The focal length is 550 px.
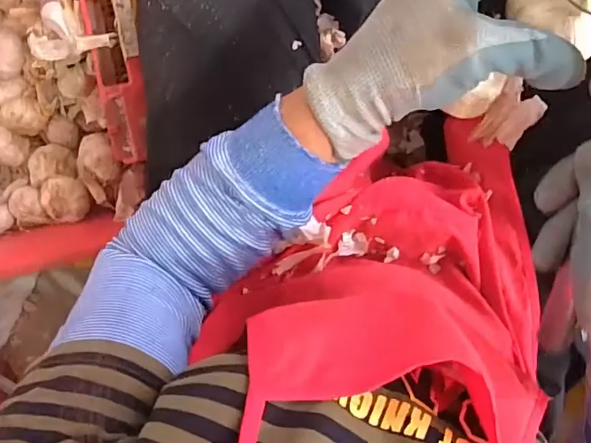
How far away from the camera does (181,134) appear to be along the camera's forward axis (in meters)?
0.416

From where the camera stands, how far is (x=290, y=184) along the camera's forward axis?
1.035 ft

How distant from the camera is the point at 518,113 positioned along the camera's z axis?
29.1cm

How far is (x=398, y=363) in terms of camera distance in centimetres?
23.9

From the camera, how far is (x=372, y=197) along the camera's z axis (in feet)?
1.512

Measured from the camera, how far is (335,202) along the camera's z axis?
46.0 cm

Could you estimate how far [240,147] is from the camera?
0.316m

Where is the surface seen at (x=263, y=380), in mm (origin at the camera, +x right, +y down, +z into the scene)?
(-14, 75, 250)

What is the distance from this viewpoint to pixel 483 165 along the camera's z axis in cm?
48.5

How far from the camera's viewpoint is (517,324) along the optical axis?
431 millimetres
